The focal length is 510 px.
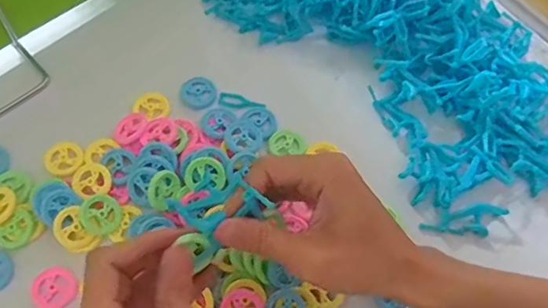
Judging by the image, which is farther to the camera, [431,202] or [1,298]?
[431,202]

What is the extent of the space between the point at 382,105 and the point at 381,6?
87 mm

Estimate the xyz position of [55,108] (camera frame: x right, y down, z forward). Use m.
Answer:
(-0.190, -0.039, 0.444)

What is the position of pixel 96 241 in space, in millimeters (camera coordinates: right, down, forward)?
(-128, 63, 360)

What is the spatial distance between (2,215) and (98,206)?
0.225 ft

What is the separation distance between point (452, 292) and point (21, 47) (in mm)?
389

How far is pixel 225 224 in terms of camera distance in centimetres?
27.6

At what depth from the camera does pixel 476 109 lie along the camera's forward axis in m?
0.420

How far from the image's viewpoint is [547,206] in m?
0.407

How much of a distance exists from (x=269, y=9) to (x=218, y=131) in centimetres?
13.3

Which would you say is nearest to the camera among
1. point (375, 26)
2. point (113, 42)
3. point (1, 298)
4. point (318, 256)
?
point (318, 256)

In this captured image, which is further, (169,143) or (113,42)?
(113,42)

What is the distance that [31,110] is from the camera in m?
0.431

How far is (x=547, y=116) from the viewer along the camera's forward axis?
436 millimetres

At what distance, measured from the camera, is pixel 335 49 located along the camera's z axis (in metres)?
0.461

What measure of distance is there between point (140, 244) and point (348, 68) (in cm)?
26.6

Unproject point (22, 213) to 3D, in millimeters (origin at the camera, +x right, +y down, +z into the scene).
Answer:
(-182, 43, 362)

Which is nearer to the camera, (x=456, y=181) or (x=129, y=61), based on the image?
(x=456, y=181)

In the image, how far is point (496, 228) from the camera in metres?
0.394

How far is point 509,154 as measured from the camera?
418 mm

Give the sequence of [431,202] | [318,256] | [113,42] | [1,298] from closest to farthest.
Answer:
[318,256], [1,298], [431,202], [113,42]

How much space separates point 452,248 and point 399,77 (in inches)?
5.77

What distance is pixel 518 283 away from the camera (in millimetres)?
321
